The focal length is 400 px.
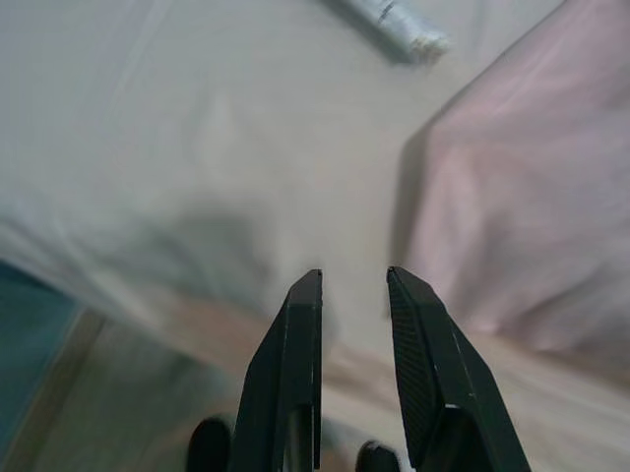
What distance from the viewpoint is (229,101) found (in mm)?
250

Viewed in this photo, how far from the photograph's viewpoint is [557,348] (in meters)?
0.15

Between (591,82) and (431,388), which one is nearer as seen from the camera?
(431,388)

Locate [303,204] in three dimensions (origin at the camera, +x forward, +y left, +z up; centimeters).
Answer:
(21.9, 0.6, 1.4)

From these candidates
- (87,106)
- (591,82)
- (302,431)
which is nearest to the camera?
(302,431)

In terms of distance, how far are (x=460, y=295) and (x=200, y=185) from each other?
149 millimetres

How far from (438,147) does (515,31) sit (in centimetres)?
11.9

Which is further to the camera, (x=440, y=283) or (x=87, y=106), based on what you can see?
(x=87, y=106)

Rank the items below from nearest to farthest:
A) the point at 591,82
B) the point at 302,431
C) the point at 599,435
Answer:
the point at 302,431, the point at 599,435, the point at 591,82

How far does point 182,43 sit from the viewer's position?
273mm

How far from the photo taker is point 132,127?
0.806 ft

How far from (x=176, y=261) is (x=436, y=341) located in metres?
0.17

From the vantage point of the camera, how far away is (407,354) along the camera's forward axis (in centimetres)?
8.6

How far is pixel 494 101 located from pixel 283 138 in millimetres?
120

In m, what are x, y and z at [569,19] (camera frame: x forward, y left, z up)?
(0.248, -0.158, 0.131)

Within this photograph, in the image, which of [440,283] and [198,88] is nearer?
[440,283]

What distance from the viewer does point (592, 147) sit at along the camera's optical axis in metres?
0.17

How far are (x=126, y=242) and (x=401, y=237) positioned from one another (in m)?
0.15

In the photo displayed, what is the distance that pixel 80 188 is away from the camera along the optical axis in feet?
0.76

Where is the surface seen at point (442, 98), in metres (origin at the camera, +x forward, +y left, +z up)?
(0.241, -0.077, 0.079)

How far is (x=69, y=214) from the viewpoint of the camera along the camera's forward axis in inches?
9.05

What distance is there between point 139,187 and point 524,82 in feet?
0.74

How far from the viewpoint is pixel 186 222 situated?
0.22 m
